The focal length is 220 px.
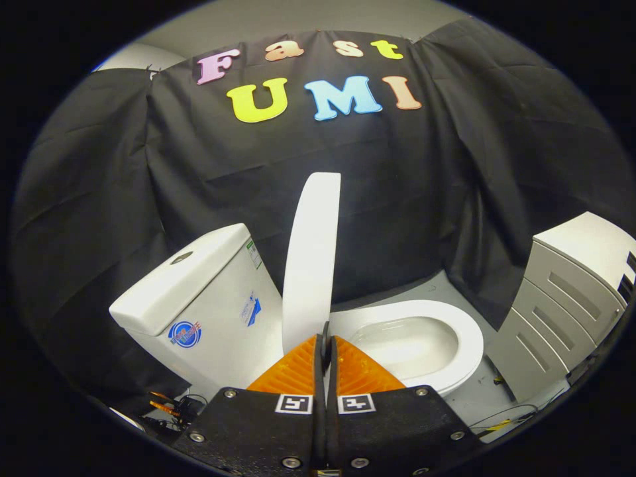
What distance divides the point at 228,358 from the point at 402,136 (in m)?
1.259

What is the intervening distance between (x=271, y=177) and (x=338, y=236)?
0.467 meters

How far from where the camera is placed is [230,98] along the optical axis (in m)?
0.848

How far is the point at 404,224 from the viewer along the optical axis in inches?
43.35

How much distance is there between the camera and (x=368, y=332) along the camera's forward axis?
463 millimetres

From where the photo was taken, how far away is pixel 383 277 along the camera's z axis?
114.9 centimetres

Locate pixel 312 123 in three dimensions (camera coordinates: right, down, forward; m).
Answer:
(-0.037, -0.661, 0.944)

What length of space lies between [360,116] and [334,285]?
3.448 feet

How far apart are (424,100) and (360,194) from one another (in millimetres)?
828

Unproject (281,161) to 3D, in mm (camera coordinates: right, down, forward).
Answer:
(-180, -422, 973)

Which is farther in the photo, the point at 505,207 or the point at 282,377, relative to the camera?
the point at 505,207

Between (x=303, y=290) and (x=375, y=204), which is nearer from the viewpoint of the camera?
(x=303, y=290)

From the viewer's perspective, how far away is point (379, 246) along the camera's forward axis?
3.638 ft

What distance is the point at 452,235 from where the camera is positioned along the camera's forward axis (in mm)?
1118

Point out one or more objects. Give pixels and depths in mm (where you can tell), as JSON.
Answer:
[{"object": "toilet", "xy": [410, 338], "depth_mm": 467}, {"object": "grey drawer cabinet", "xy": [562, 311]}]

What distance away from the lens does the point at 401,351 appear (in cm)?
46.3

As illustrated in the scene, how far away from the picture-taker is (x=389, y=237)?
1106mm

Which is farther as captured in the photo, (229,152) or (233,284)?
(229,152)
